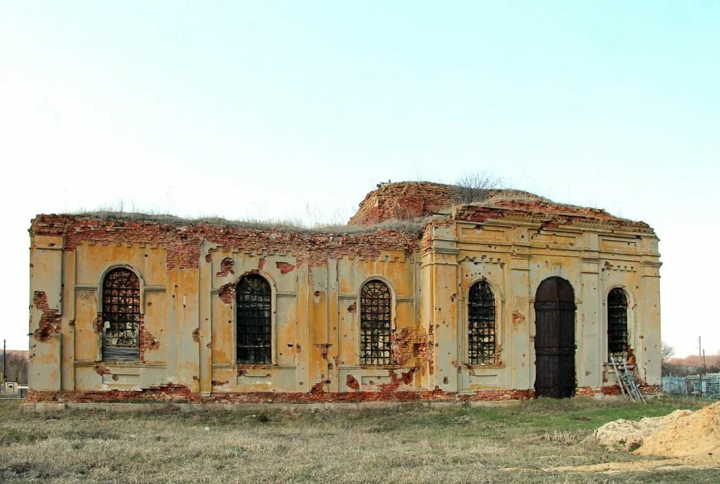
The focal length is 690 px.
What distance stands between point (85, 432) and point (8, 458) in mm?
2834

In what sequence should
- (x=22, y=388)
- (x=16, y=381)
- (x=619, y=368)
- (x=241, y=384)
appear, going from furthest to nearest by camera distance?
(x=16, y=381), (x=22, y=388), (x=619, y=368), (x=241, y=384)

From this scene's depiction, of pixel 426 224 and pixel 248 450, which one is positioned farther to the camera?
pixel 426 224

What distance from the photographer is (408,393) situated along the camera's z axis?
17484 millimetres

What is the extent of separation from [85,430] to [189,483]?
513cm

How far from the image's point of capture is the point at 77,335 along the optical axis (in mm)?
15625

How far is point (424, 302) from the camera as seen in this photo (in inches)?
703

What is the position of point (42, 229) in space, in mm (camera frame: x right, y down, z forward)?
(-7187, -285, 15555)

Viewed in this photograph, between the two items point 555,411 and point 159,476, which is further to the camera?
point 555,411

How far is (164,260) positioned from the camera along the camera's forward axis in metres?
16.3

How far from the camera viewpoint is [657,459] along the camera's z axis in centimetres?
1042

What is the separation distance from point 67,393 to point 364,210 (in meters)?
12.0

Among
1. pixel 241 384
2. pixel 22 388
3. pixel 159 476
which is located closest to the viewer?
pixel 159 476

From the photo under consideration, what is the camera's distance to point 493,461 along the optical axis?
10.0 meters

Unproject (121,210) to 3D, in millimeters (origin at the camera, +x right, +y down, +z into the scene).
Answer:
(-5889, -773, 16953)

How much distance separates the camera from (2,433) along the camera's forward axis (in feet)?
39.0

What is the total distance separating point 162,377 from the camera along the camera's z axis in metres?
16.0

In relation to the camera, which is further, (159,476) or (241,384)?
(241,384)

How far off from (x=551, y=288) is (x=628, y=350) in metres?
3.20

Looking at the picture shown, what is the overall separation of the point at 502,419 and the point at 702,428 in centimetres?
519

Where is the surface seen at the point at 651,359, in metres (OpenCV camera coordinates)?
(8.45, 3.39, 19.86)

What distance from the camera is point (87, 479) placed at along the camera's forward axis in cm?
874

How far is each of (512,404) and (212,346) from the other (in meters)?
7.83
